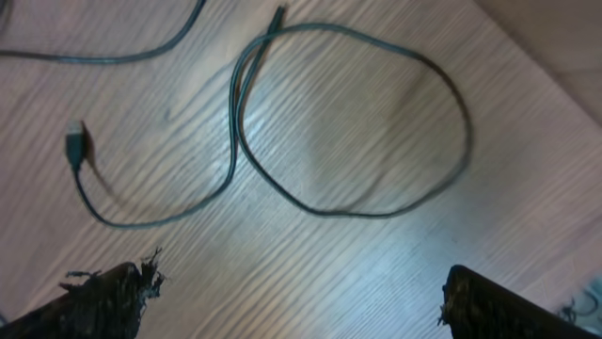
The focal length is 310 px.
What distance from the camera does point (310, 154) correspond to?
29.3 cm

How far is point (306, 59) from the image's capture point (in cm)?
27.6

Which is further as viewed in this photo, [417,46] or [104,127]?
[104,127]

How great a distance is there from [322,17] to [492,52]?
15.3cm

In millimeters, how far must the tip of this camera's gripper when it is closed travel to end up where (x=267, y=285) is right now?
248

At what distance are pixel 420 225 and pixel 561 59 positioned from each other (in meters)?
0.180

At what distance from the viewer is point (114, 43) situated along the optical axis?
28.2cm

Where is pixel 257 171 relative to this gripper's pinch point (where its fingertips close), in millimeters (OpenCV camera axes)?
(-40, -31, 204)

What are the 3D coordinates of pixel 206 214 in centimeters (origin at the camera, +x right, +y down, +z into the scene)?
(-9.4, 4.7, 31.1)

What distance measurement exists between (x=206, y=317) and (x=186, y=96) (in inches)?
9.36

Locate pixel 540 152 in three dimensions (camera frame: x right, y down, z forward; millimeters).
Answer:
(225, -15, 281)

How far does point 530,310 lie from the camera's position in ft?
0.214

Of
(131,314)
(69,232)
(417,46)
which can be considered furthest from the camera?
(69,232)

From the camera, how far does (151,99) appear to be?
0.953 ft

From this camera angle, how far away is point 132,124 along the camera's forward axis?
0.972 feet

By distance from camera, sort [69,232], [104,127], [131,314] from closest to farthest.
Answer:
[131,314] → [104,127] → [69,232]

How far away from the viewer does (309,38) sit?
0.893ft

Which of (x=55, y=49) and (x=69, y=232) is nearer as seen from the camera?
(x=55, y=49)

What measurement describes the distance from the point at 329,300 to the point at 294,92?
21.7cm

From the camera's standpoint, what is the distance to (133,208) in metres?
0.314

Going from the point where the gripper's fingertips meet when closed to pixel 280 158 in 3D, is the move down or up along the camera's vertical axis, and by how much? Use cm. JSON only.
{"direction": "up", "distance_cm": 4.4}

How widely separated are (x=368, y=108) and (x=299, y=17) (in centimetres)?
10.2

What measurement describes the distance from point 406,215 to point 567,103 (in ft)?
0.567

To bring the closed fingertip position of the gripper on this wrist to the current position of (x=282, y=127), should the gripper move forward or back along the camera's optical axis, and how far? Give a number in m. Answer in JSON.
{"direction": "forward", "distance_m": 0.194}

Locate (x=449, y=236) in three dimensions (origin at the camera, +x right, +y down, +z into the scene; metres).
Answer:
(0.150, 0.068, 0.302)

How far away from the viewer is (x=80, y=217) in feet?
1.047

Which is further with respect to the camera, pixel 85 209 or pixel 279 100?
pixel 85 209
